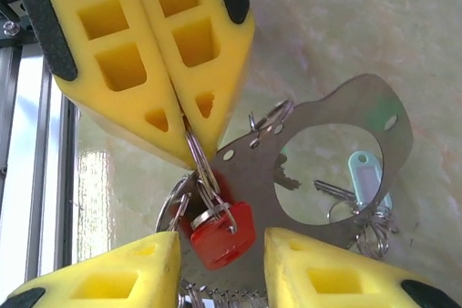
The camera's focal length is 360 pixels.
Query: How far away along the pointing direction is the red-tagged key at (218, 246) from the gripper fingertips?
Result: 0.4 inches.
